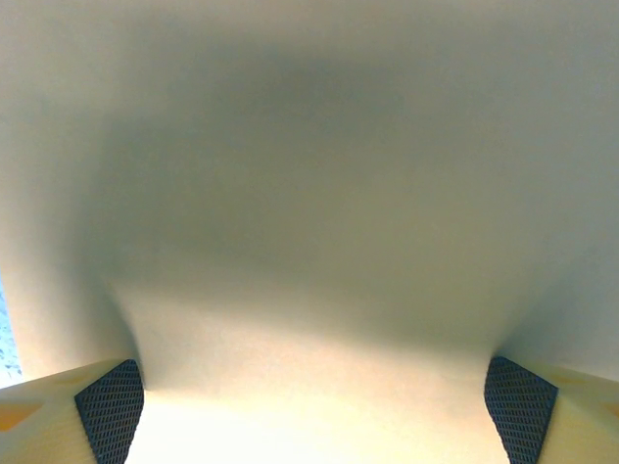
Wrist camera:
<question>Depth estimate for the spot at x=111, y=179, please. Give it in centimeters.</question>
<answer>About 7.9 cm from the camera.</answer>
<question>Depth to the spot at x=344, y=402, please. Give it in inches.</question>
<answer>Depth: 3.8 in.</answer>
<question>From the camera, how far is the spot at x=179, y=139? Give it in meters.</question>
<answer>About 0.076 m.</answer>
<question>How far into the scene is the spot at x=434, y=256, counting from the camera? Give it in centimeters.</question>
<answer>Approximately 8.3 cm.</answer>
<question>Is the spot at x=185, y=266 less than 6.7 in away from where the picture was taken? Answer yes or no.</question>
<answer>yes</answer>
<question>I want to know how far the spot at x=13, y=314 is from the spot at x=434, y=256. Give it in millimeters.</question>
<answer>The distance is about 99 mm.</answer>
